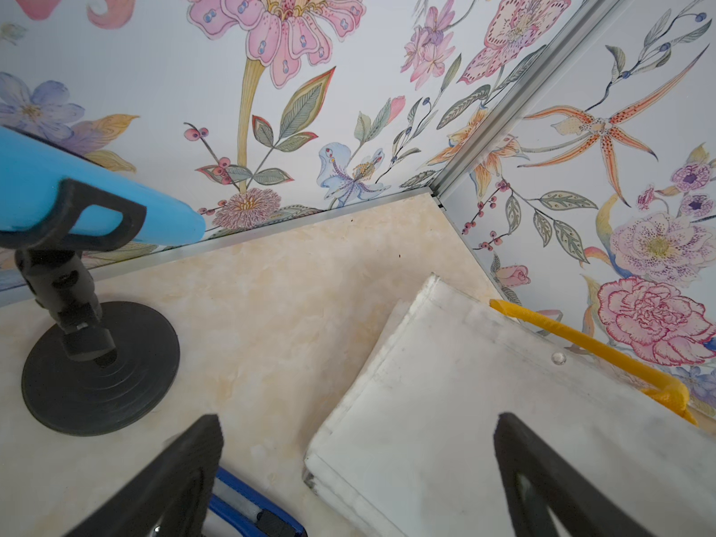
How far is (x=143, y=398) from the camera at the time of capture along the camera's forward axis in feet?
0.896

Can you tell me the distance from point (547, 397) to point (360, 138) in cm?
34.4

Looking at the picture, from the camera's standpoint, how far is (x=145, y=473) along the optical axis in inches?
2.82

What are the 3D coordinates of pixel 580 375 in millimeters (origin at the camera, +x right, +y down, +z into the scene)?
(206, 92, 279)

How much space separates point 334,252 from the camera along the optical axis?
0.460 m

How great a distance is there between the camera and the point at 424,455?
0.279 meters

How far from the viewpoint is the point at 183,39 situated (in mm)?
199

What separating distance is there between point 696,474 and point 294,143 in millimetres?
446

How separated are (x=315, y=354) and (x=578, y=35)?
58.3cm

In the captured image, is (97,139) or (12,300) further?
(12,300)

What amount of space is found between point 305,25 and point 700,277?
0.620 m

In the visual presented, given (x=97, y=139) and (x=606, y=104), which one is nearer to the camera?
(x=97, y=139)

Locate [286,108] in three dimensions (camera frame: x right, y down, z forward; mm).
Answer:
(-69, -146, 291)

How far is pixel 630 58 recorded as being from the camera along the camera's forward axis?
426 millimetres

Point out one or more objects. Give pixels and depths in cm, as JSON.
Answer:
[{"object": "blue cylinder", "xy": [26, 185], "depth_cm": 10.5}]

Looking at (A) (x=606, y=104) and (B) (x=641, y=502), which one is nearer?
(B) (x=641, y=502)

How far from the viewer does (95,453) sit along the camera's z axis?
10.06 inches

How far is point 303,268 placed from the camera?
1.396ft
